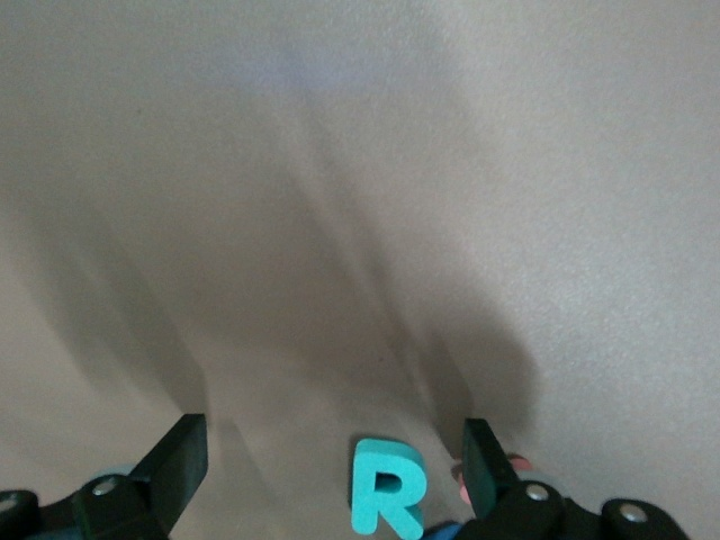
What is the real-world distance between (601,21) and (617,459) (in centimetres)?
13.2

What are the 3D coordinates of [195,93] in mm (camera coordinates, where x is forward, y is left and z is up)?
(133, 52, 55)

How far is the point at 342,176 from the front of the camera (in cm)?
13.3

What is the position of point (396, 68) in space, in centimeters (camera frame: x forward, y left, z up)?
(12.4, -0.9, 5.9)

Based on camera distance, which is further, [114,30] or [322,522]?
[322,522]

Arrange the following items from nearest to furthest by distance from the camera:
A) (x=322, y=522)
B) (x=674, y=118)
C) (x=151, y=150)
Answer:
(x=674, y=118) → (x=151, y=150) → (x=322, y=522)

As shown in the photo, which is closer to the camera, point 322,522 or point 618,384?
point 618,384

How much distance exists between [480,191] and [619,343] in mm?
64

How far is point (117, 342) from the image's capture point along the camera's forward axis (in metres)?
0.157

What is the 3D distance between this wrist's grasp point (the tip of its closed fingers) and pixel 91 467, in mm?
99

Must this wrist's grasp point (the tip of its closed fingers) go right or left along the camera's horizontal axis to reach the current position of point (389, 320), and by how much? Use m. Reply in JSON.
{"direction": "right", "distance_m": 0.019}

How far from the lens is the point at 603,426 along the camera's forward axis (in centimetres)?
14.0

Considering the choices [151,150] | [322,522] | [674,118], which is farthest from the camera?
[322,522]

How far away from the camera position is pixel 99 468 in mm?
171

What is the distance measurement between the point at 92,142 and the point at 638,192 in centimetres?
16.8

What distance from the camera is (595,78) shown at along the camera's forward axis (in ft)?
0.386

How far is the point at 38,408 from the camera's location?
16.8 centimetres

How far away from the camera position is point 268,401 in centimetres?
15.4

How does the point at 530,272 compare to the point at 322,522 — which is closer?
the point at 530,272

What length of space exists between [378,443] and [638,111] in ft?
0.423

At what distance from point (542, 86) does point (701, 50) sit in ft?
0.129

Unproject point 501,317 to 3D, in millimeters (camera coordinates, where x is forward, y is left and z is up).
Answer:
(136, -43, -13)

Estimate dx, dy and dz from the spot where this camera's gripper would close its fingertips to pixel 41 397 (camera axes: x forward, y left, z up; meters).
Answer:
(0.003, 0.114, 0.015)

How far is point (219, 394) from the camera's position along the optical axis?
0.513 feet

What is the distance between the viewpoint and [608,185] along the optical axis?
0.123 metres

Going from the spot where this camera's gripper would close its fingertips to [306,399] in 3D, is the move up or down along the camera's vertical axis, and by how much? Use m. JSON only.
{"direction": "up", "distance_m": 0.019}

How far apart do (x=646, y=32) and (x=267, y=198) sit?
0.114 meters
